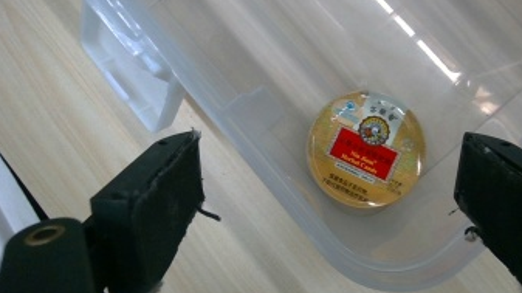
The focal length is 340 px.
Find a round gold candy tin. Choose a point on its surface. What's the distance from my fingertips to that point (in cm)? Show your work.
Where the fingertips would meet: at (326, 149), depth: about 11.2 cm
Round gold candy tin: at (364, 141), depth: about 19.6 cm
Ahead = object depth - fingertip depth = 19.6 - 11.2 = 8.4 cm
Right of the fingertips: about 2.9 cm
Down from the fingertips: about 0.0 cm
Total distance = sqrt(ahead^2 + right^2 + down^2) = sqrt(8.4^2 + 2.9^2 + 0.0^2) = 8.9 cm
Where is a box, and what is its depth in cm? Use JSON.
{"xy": [274, 27], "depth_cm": 23.2}
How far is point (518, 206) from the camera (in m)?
0.073
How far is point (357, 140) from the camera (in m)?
0.197
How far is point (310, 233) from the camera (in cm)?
22.1
